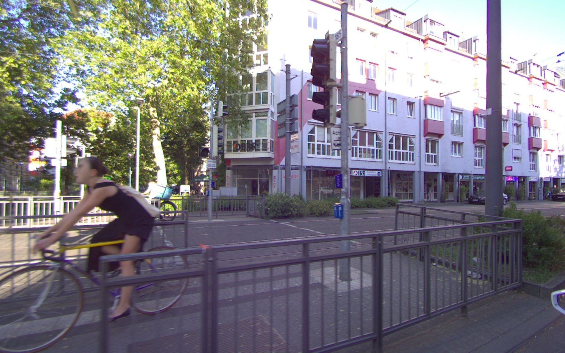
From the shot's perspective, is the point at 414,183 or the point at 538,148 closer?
the point at 414,183

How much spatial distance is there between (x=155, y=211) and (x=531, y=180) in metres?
51.4

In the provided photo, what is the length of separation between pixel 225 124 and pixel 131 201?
19.5m

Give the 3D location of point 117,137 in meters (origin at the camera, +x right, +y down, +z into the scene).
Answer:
(-15.78, -3.75, 27.35)

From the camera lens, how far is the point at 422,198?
92.6ft

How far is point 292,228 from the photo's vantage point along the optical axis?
352 inches

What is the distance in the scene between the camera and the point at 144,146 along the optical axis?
96.6ft

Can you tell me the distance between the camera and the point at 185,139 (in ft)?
121

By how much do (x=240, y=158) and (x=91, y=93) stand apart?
10592 mm

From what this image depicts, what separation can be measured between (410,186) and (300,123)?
1725 centimetres

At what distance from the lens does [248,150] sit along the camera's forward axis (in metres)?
20.9

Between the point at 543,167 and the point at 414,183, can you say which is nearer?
the point at 414,183

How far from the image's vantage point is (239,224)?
31.6 feet

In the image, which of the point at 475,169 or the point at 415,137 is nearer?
the point at 415,137

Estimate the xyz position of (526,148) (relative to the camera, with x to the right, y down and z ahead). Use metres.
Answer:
(32.41, -3.81, 38.84)

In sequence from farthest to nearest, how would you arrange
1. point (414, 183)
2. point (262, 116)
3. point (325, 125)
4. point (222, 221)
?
point (414, 183)
point (262, 116)
point (222, 221)
point (325, 125)

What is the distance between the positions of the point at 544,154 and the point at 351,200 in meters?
38.6

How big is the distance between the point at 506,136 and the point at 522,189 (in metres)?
7.80

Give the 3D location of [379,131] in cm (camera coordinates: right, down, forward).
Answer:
(851, -403, 2605)

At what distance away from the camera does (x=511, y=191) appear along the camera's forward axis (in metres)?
37.4

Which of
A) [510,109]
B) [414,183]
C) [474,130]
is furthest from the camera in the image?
[510,109]

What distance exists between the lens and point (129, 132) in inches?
1185

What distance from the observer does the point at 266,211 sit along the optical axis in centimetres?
1183
